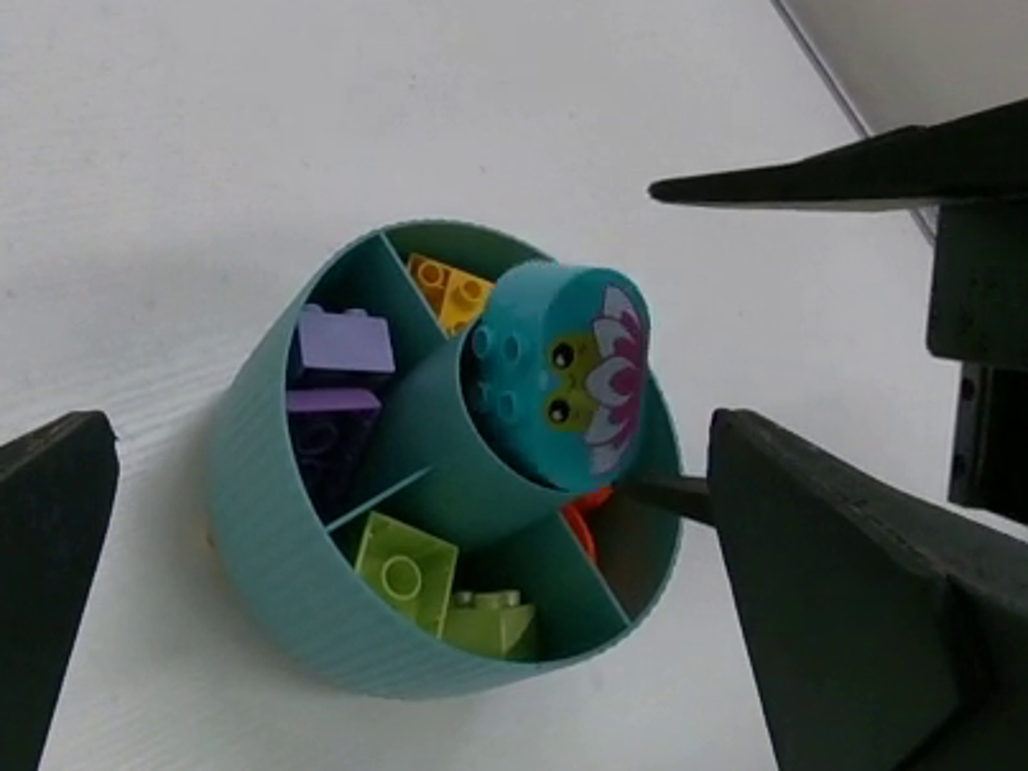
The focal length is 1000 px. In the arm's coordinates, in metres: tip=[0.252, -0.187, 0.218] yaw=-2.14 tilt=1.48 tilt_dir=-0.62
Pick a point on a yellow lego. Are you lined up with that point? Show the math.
Yellow lego: at (455, 294)
Going straight down, the gripper lands at: (91, 705)
Error right in the picture ≈ 0.083 m
Error up in the picture ≈ 0.132 m
Picture right, in the arm's axes = (cos(yaw), sin(yaw)) = (cos(-2.14), sin(-2.14)) = (-0.539, -0.842)
Picture up, in the arm's axes = (-sin(yaw), cos(yaw)) = (0.842, -0.539)
Move = error right × picture right + error up × picture up = 0.083 × (-0.539, -0.842) + 0.132 × (0.842, -0.539) = (0.066, -0.141) m
New position = tip + move = (0.252, -0.187) + (0.066, -0.141) = (0.318, -0.328) m
Distance to move = √(0.066² + (-0.141)²) = 0.156 m
Lined up (within 0.02 m)? 0.156 ≥ 0.02, so no
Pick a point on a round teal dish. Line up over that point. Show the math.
Round teal dish: at (286, 552)
Going straight down, the gripper lands at: (91, 705)
Error right in the picture ≈ 0.033 m
Error up in the picture ≈ 0.032 m
Picture right, in the arm's axes = (cos(yaw), sin(yaw)) = (cos(-2.14), sin(-2.14)) = (-0.539, -0.842)
Picture up, in the arm's axes = (-sin(yaw), cos(yaw)) = (0.842, -0.539)
Move = error right × picture right + error up × picture up = 0.033 × (-0.539, -0.842) + 0.032 × (0.842, -0.539) = (0.009, -0.045) m
New position = tip + move = (0.252, -0.187) + (0.009, -0.045) = (0.261, -0.232) m
Distance to move = √(0.009² + (-0.045)²) = 0.046 m
Lined up already (within 0.02 m)? 0.046 ≥ 0.02, so no
